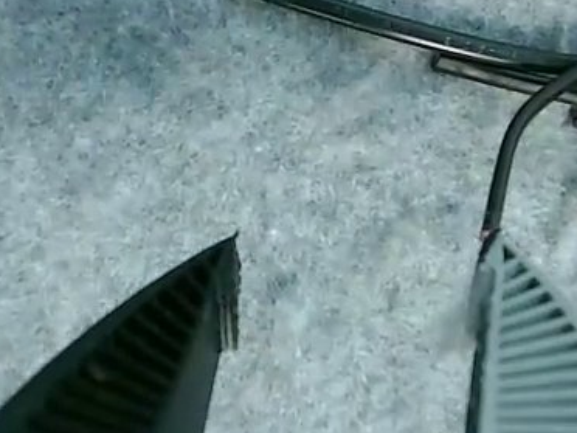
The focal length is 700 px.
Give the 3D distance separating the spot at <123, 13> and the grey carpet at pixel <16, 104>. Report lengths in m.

about 0.049 meters

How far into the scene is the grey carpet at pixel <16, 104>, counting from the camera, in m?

about 0.238 meters

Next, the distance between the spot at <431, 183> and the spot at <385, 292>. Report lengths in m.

about 0.043 meters

